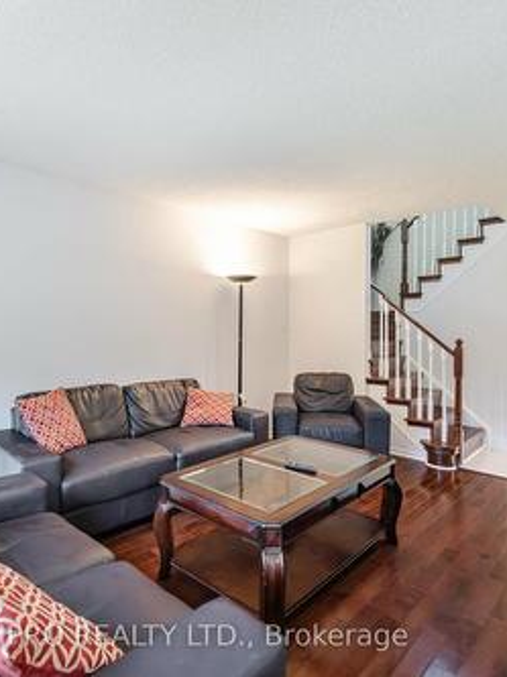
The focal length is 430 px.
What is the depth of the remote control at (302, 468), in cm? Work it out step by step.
Edges: (285, 464), (317, 472)
True size across the view: about 19.1 cm
Size in the image = sqrt((317 - 285)^2 + (472 - 464)^2) = 33 px
Distance from the camera = focal length * true size / size in the image = 430 * 19.1 / 33 = 248.9 cm
